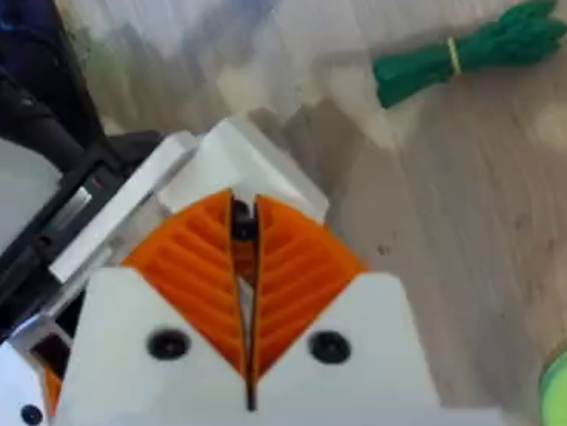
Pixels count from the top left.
depth from camera for the green vegetable at [474, 49] Answer: ~31.2 cm
depth from camera for the spot at pixel [80, 26] Answer: ~39.2 cm
depth from camera for the spot at pixel [467, 292] Answer: ~37.2 cm
